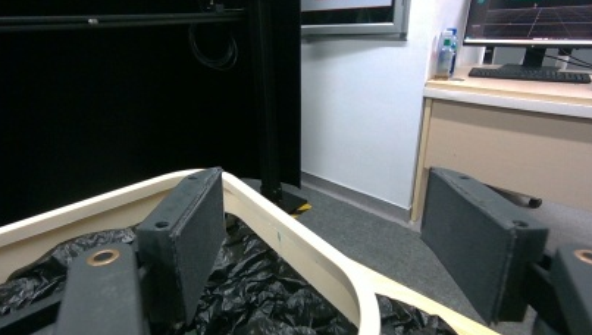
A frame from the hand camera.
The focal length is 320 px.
In this picture, how far from the camera is the bag near (281, 300)?
16.1 cm.
Please report the distance between the lens and the point at (49, 141).
114.0 cm.
I want to know how far the bag near (281, 300) is from the point at (287, 6).
146.8 cm.
The point at (15, 190) is how far from the camera?
110.9 cm.
What's the camera's distance to the point at (384, 125)?
158.5 cm.
